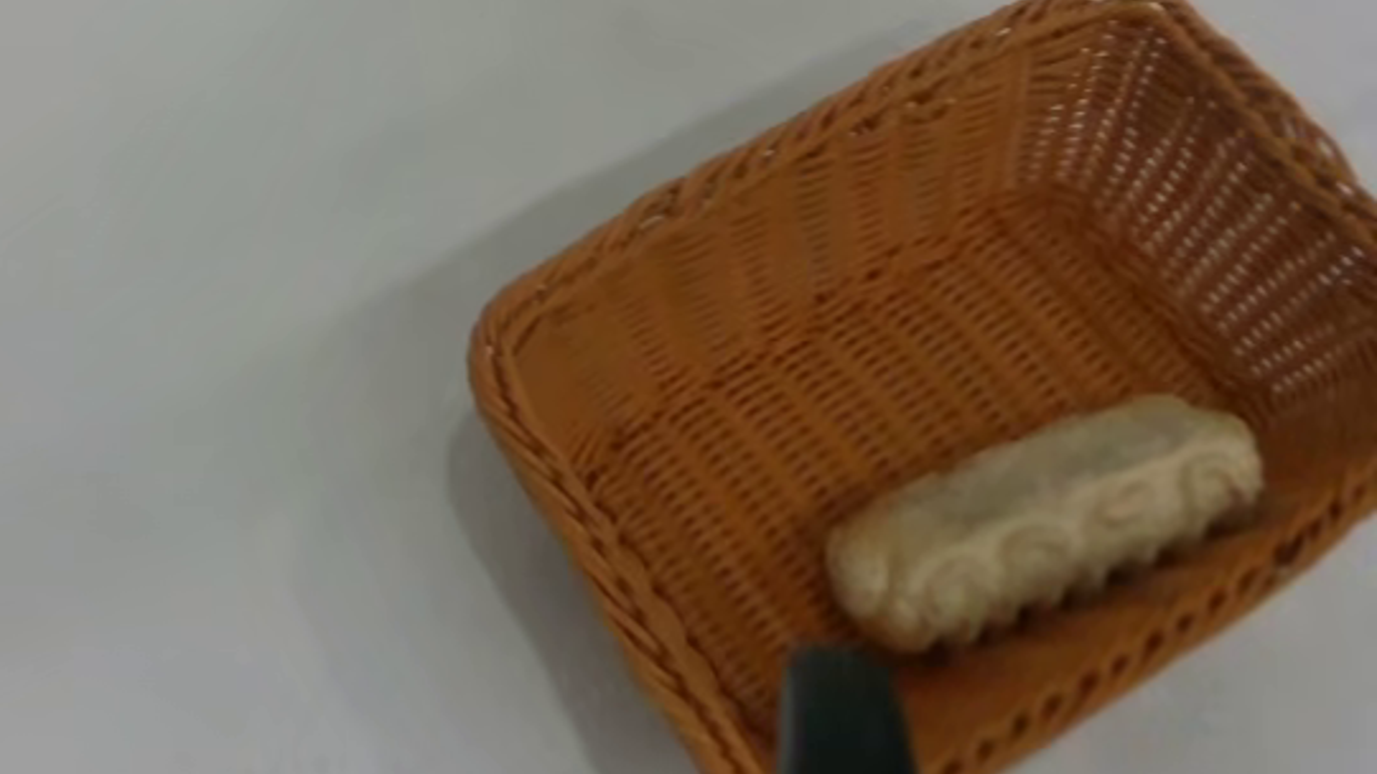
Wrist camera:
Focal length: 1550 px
<question>Need the bread's length. (Unit: mm) Number only.</question>
<answer>148</answer>
<question>Quick check: width of the bread (mm)? Number only.</question>
<answer>57</answer>
<question>what depth is the bread at
(Unit: mm) Number only.</question>
<answer>490</answer>
